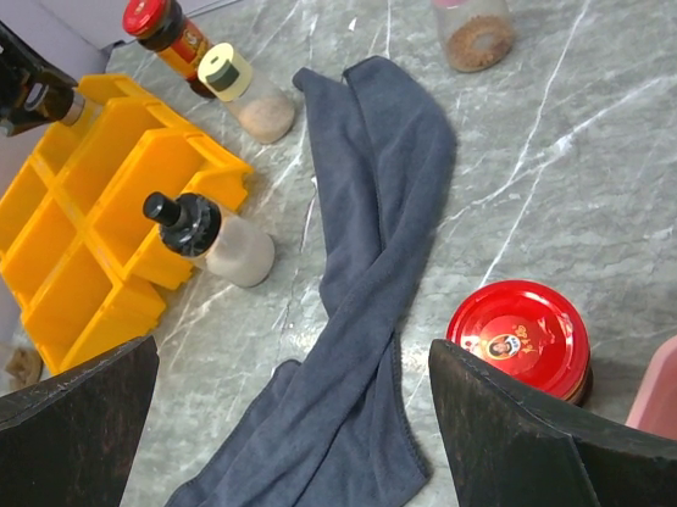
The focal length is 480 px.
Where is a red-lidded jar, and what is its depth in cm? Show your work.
Pixel: (157, 23)
Edges: (162, 60), (193, 24)
Size in the image = sqrt((193 - 162)**2 + (60 - 24)**2) = 48 px
Physical size ~ 5.7 cm
Depth = focal length * physical size / size in the image = 480 * 5.7 / 48 = 57.0 cm
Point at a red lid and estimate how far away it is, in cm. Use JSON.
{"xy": [519, 326], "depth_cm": 23.5}
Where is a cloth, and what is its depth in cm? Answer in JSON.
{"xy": [320, 462], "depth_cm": 40.3}
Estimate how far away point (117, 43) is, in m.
0.87
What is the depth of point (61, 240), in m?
0.68
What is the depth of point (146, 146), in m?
0.55
